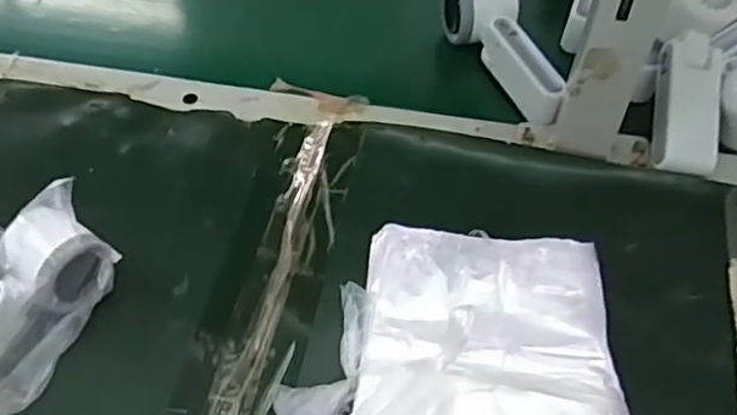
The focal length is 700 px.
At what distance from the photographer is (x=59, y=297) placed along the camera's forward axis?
17.44 inches

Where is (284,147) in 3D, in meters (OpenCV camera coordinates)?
(-0.071, -0.049, 0.576)

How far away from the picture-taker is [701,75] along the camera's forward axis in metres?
0.559

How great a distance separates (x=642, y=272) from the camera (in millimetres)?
499

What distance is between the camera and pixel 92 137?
57.2 centimetres

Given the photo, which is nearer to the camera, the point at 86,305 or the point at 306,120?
the point at 86,305

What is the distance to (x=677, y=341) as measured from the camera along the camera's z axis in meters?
0.467

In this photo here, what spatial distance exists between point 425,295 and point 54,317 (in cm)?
24.4

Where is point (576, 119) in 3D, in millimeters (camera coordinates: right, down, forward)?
(148, -63, 531)

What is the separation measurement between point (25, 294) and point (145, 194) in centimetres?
13.8

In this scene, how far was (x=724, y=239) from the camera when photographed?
1.714ft

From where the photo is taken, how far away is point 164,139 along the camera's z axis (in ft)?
1.893

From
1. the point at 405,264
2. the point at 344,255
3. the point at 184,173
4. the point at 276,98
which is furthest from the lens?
the point at 276,98

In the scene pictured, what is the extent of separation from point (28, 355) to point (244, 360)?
0.463 feet

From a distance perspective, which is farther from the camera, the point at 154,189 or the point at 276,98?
the point at 276,98

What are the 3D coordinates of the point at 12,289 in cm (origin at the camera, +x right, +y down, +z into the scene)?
(-22.8, 5.2, 42.4)

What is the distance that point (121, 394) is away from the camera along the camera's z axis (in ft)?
1.422

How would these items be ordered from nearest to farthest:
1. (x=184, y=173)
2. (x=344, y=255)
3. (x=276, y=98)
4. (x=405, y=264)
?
(x=405, y=264)
(x=344, y=255)
(x=184, y=173)
(x=276, y=98)

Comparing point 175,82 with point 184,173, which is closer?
point 184,173

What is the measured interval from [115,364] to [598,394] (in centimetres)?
30.0

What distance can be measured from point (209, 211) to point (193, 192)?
0.024 m

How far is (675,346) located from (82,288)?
1.274 feet

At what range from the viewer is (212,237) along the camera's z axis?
51.7cm
